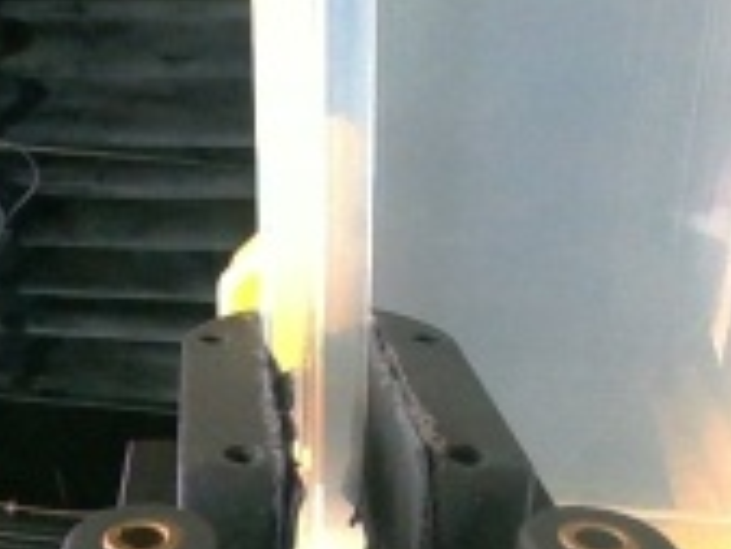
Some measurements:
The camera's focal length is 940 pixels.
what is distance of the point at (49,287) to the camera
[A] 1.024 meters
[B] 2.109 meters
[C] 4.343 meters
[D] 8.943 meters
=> [B]
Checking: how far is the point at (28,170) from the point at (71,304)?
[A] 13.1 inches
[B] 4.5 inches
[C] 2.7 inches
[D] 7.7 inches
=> [A]
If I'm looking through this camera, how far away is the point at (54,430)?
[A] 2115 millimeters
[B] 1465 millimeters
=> [B]
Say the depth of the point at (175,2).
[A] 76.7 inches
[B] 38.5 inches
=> [A]
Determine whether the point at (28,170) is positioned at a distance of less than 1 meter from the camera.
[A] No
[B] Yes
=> [A]
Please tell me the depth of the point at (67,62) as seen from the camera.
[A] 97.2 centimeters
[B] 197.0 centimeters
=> [B]
